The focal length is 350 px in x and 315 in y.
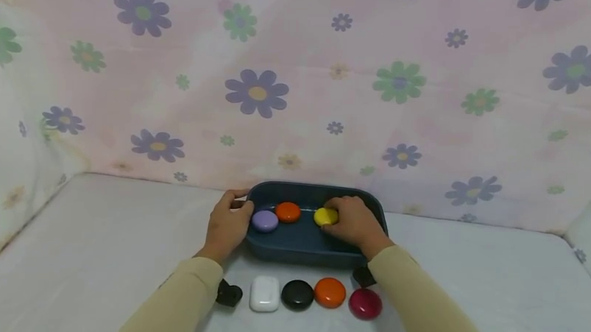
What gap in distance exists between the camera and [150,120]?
604mm

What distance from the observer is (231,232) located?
1.825ft

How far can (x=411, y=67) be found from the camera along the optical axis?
0.502m

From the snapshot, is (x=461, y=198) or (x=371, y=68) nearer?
(x=371, y=68)

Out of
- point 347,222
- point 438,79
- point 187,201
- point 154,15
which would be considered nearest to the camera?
point 154,15

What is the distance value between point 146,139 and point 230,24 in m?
0.288

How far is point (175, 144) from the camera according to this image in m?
0.644

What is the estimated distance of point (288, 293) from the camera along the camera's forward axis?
55.4cm

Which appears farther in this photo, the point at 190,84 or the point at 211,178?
the point at 211,178

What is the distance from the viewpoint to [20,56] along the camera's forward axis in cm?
49.9

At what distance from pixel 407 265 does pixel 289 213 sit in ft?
0.869

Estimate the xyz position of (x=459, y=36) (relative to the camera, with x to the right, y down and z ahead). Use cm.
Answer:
(21.7, -19.0, 46.1)

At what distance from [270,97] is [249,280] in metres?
0.318

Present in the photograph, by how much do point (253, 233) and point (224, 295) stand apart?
0.507 ft

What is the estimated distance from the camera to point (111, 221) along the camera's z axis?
2.059 ft

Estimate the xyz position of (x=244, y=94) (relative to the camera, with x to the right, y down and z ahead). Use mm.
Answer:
(-80, -124, 542)

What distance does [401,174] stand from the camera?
0.655 meters

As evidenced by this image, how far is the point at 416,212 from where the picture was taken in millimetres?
714

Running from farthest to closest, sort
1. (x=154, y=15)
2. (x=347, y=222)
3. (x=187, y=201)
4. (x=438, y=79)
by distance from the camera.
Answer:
(x=187, y=201)
(x=347, y=222)
(x=438, y=79)
(x=154, y=15)

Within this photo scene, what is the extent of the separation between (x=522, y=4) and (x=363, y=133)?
0.931ft

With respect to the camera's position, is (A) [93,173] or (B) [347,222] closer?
(B) [347,222]

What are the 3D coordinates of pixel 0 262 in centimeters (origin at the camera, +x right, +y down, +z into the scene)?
(-46.4, 16.8, 55.6)

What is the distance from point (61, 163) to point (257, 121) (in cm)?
40.5
